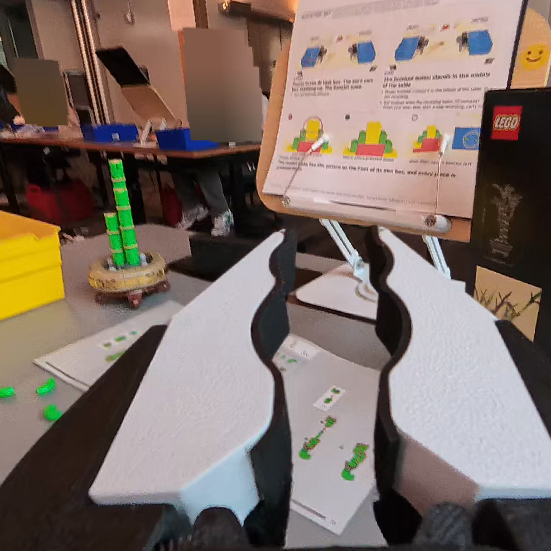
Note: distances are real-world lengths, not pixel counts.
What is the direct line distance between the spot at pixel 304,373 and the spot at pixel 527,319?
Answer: 214 millimeters
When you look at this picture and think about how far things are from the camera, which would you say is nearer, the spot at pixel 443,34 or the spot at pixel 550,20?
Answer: the spot at pixel 443,34
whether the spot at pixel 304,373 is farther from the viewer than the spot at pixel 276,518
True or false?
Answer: true
